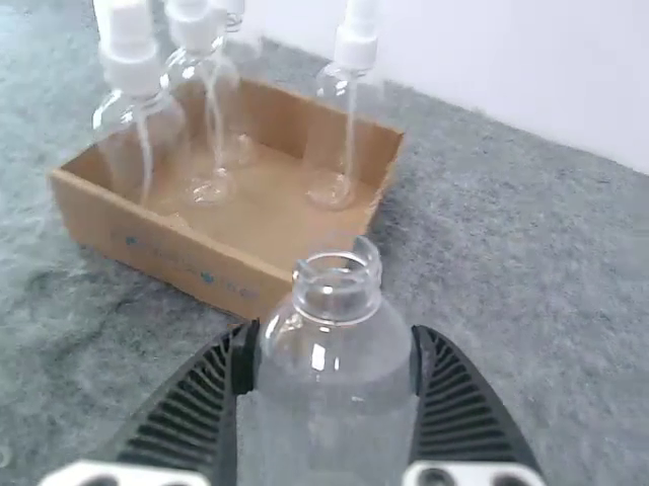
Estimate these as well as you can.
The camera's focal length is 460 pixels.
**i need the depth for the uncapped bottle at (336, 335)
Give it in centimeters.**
Roughly 11.6cm.

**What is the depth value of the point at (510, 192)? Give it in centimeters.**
38.6cm.

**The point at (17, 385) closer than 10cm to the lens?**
nope

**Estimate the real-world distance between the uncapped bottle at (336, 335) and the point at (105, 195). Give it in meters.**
roughly 0.166m

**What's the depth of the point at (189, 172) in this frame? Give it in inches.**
The camera is 12.8in from the point at (189, 172).

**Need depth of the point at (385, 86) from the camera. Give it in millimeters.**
Looks like 473mm.

